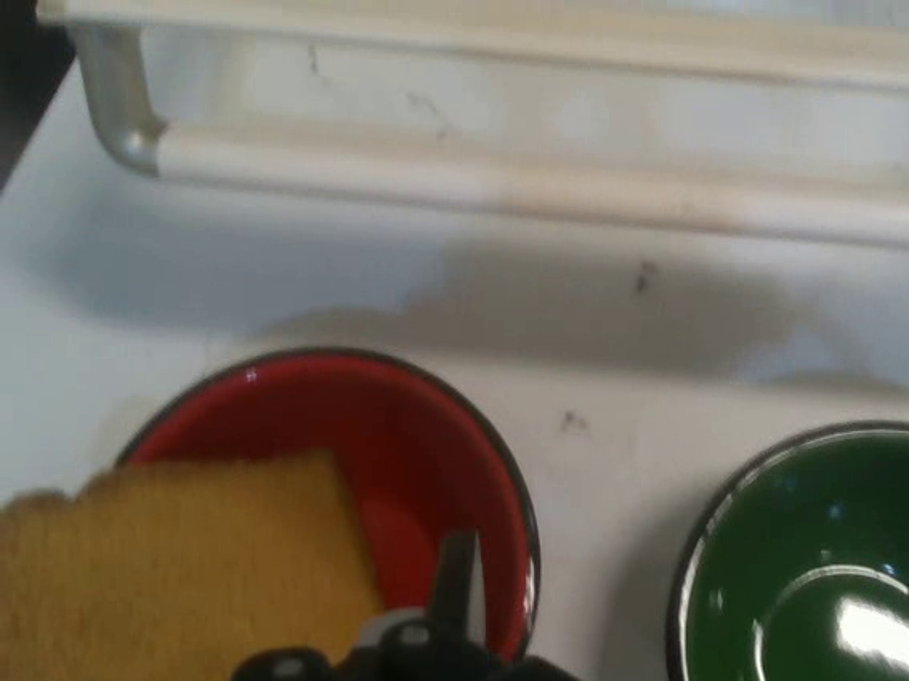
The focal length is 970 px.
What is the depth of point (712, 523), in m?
0.320
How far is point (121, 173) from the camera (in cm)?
43.6
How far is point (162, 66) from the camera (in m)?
0.454
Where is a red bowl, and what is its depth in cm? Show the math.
Pixel: (428, 471)
Endpoints: (203, 381), (539, 559)
Size in pixels = √((539 − 203)² + (559 − 381)²) = 380 px
True size ≈ 13.2 cm
Depth = focal length × true size / size in pixels = 970 × 13.2 / 380 = 33.7 cm
